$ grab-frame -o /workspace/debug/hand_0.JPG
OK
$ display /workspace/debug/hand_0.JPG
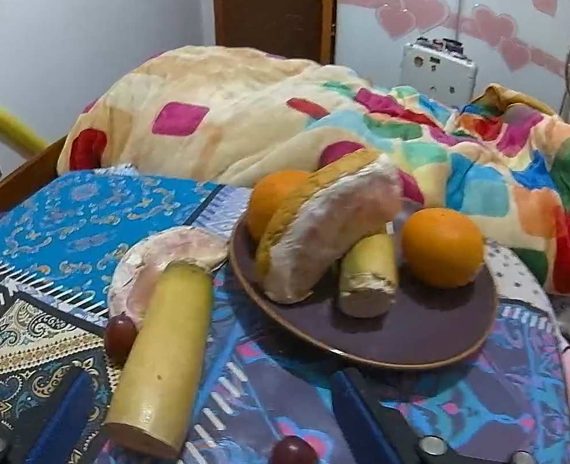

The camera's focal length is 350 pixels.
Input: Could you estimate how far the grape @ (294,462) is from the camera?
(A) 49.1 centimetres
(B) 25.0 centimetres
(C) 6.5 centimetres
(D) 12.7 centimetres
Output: D
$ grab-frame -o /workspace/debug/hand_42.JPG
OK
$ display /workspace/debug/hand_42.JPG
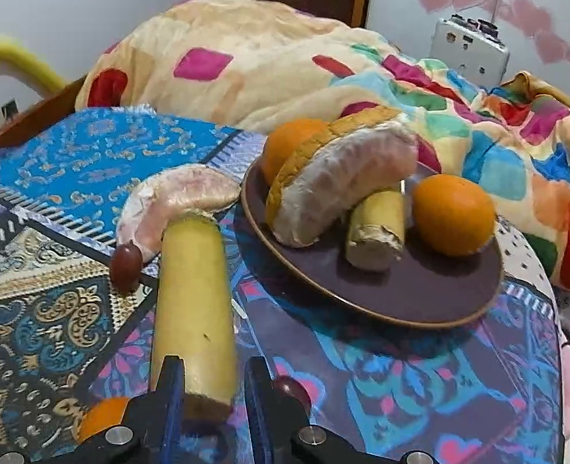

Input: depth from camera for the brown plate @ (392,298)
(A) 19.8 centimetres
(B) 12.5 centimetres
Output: A
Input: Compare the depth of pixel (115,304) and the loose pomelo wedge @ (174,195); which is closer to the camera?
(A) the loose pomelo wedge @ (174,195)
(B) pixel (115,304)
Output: B
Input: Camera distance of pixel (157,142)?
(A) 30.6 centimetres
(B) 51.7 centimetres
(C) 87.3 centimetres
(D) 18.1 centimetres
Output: A
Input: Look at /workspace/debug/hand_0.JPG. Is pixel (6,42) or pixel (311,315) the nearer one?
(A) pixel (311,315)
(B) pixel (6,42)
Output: A
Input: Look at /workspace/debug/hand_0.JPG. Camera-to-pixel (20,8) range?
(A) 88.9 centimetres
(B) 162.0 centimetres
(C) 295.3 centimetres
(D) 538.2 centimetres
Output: A
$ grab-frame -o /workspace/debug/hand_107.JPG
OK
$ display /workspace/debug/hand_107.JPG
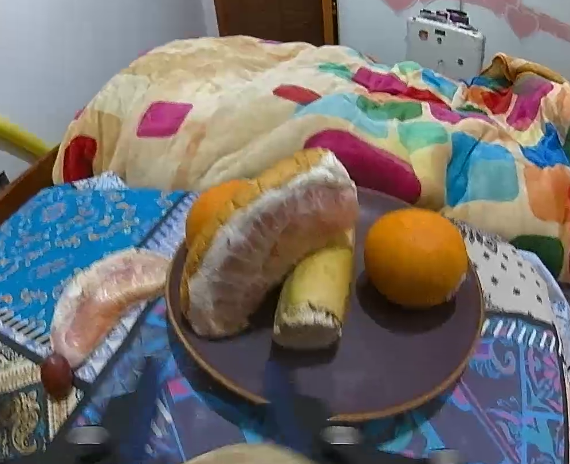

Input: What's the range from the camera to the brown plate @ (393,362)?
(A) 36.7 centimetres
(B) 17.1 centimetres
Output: B
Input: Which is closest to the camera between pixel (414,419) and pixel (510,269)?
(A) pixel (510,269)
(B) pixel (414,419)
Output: B
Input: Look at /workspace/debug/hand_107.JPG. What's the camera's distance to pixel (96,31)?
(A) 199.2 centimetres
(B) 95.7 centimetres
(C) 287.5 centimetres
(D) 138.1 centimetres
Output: D
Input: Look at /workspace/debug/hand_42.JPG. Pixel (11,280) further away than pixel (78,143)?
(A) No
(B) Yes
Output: A
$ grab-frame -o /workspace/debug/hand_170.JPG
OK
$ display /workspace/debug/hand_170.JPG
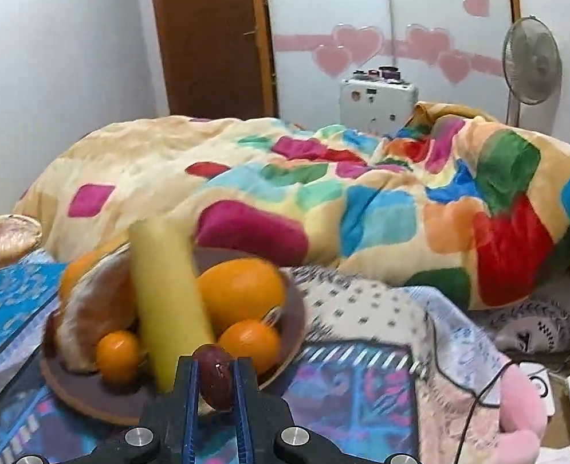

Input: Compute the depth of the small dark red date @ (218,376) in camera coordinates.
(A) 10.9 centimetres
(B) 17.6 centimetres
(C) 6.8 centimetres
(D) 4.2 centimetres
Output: A
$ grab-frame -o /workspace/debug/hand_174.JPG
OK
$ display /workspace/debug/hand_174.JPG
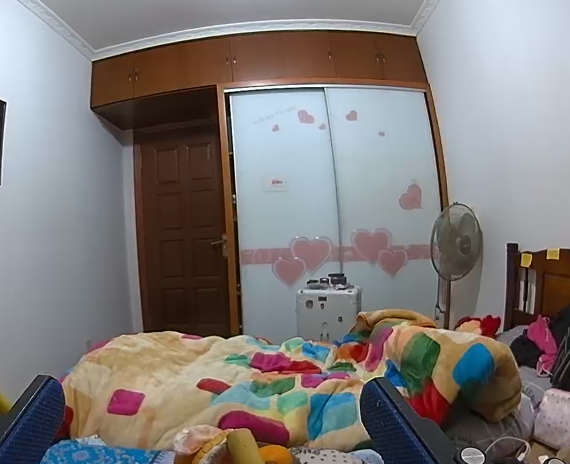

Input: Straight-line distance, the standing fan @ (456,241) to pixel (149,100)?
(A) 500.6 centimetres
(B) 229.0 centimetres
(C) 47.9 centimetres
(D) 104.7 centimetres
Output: B
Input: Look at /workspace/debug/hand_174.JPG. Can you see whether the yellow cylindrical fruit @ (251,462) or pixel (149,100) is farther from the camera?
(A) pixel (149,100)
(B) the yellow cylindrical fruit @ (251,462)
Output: A
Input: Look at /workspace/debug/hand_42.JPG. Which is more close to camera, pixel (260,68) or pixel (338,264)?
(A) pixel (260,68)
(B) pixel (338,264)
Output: B
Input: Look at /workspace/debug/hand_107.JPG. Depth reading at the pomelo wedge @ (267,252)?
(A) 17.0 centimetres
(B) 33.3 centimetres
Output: A
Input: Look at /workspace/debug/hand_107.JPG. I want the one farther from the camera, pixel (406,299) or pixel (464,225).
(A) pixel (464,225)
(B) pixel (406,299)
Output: A
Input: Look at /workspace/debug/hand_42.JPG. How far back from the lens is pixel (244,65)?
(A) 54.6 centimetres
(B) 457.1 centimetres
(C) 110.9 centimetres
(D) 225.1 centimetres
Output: A
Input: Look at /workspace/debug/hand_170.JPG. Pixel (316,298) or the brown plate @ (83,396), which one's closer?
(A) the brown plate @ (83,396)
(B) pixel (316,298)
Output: A
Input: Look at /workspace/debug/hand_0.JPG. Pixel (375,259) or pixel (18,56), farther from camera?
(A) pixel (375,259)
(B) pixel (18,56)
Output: B
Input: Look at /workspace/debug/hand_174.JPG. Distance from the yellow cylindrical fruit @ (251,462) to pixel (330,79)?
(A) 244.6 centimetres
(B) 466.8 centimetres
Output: A
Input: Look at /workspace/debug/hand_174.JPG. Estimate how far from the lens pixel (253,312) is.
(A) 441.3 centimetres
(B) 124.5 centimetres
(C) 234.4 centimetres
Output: C
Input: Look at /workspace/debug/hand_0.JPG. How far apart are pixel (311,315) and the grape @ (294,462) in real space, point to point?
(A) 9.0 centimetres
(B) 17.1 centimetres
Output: A
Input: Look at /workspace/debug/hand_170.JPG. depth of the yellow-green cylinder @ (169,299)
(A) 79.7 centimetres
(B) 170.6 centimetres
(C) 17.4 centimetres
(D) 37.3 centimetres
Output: C
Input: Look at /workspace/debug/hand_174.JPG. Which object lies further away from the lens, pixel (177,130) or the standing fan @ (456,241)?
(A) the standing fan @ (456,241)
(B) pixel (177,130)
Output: B
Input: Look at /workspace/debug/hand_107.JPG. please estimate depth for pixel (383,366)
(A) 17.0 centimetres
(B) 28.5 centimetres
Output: A
